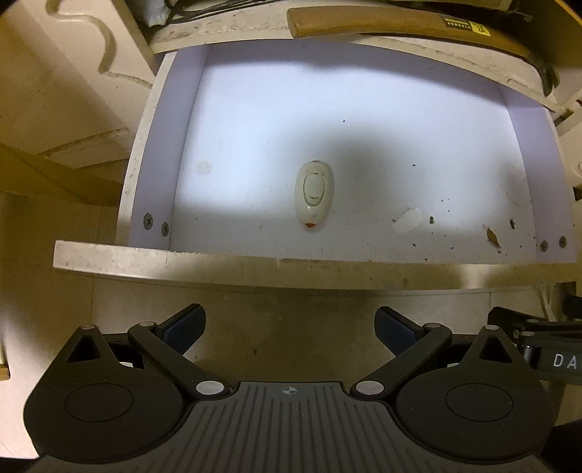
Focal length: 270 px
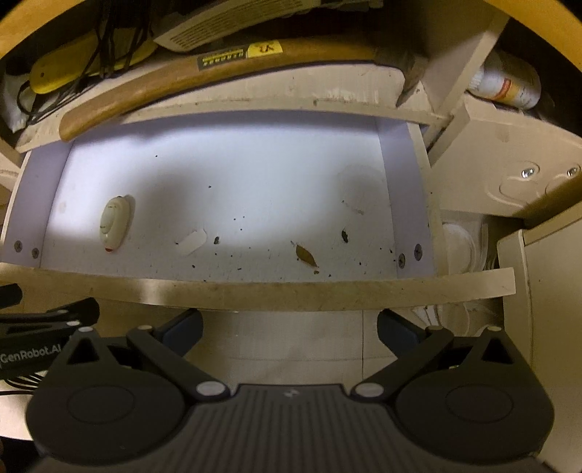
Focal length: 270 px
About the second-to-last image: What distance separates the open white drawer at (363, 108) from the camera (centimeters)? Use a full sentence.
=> The camera sees the open white drawer at (363, 108) at a depth of 24.5 cm.
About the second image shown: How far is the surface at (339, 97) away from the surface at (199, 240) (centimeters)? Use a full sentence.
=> A string stretched from the surface at (339, 97) to the surface at (199, 240) would measure 17.1 cm.
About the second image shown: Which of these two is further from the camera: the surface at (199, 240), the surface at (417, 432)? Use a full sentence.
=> Between the surface at (199, 240) and the surface at (417, 432), the one lying at greater depth is the surface at (199, 240).
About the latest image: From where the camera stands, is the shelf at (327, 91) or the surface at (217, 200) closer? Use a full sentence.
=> Comparing the shelf at (327, 91) and the surface at (217, 200), the smaller distance from the camera belongs to the shelf at (327, 91).
